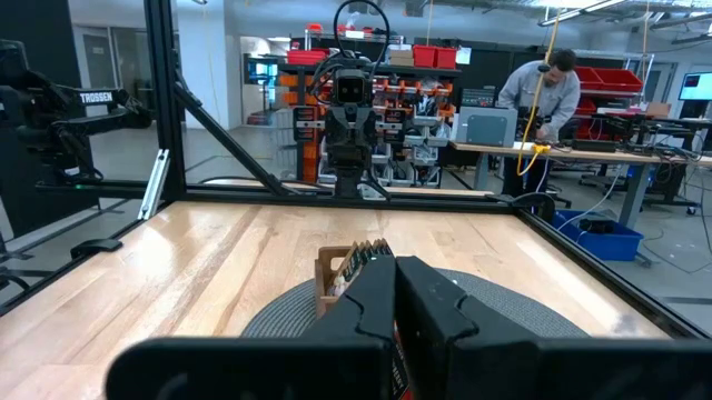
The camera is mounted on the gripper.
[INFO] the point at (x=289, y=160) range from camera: 3.16 metres.
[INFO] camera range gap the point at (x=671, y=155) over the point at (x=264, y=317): 1.93 metres.
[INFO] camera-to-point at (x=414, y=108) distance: 2.05 metres.
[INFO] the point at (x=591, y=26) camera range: 4.35 metres.
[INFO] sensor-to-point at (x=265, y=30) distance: 4.28 metres.
